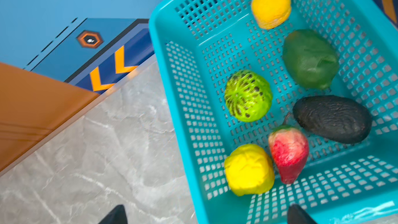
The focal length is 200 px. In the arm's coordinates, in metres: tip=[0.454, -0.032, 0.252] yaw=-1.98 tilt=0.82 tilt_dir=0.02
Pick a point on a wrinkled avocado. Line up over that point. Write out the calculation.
Wrinkled avocado: at (332, 119)
Spot straight below the gripper: (262, 179)
Error right in the picture ~ 0.089 m
Error up in the picture ~ 0.068 m
Picture right, in the arm's axes = (cos(yaw), sin(yaw)) = (cos(-1.98), sin(-1.98)) = (-0.398, -0.917)
Picture up, in the arm's axes = (-sin(yaw), cos(yaw)) = (0.917, -0.398)
Move = error right * picture right + error up * picture up = 0.089 * (-0.398, -0.917) + 0.068 * (0.917, -0.398) = (0.027, -0.109) m
Target = tip + move = (0.454, -0.032) + (0.027, -0.109) = (0.481, -0.141) m
Distance to move = sqrt(0.027**2 + (-0.109)**2) = 0.112 m
Already lined up (within 0.02 m)? 0.112 >= 0.02, so no
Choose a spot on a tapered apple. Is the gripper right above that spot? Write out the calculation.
Tapered apple: at (288, 152)
Spot straight below the gripper: (262, 179)
Error right in the picture ~ 0.034 m
Error up in the picture ~ 0.030 m
Picture right, in the arm's axes = (cos(yaw), sin(yaw)) = (cos(-1.98), sin(-1.98)) = (-0.398, -0.917)
Picture up, in the arm's axes = (-sin(yaw), cos(yaw)) = (0.917, -0.398)
Move = error right * picture right + error up * picture up = 0.034 * (-0.398, -0.917) + 0.030 * (0.917, -0.398) = (0.014, -0.043) m
Target = tip + move = (0.454, -0.032) + (0.014, -0.043) = (0.468, -0.075) m
Distance to move = sqrt(0.014**2 + (-0.043)**2) = 0.045 m
Lined up (within 0.02 m)? 0.045 >= 0.02, so no
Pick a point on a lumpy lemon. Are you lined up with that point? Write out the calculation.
Lumpy lemon: at (248, 169)
Spot straight below the gripper: (262, 179)
Error right in the picture ~ -0.016 m
Error up in the picture ~ 0.012 m
Picture right, in the arm's axes = (cos(yaw), sin(yaw)) = (cos(-1.98), sin(-1.98)) = (-0.398, -0.917)
Picture up, in the arm's axes = (-sin(yaw), cos(yaw)) = (0.917, -0.398)
Move = error right * picture right + error up * picture up = -0.016 * (-0.398, -0.917) + 0.012 * (0.917, -0.398) = (0.017, 0.010) m
Target = tip + move = (0.454, -0.032) + (0.017, 0.010) = (0.471, -0.022) m
Distance to move = sqrt(0.017**2 + 0.010**2) = 0.01972 m
Lined up (within 0.02 m)? 0.01972 < 0.02, so yes
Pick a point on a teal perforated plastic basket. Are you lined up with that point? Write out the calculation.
Teal perforated plastic basket: at (157, 36)
Spot straight below the gripper: (262, 179)
Error right in the picture ~ -0.145 m
Error up in the picture ~ 0.206 m
Picture right, in the arm's axes = (cos(yaw), sin(yaw)) = (cos(-1.98), sin(-1.98)) = (-0.398, -0.917)
Picture up, in the arm's axes = (-sin(yaw), cos(yaw)) = (0.917, -0.398)
Move = error right * picture right + error up * picture up = -0.145 * (-0.398, -0.917) + 0.206 * (0.917, -0.398) = (0.247, 0.051) m
Target = tip + move = (0.454, -0.032) + (0.247, 0.051) = (0.701, 0.019) m
Distance to move = sqrt(0.247**2 + 0.051**2) = 0.252 m
Lined up (within 0.02 m)? 0.252 >= 0.02, so no
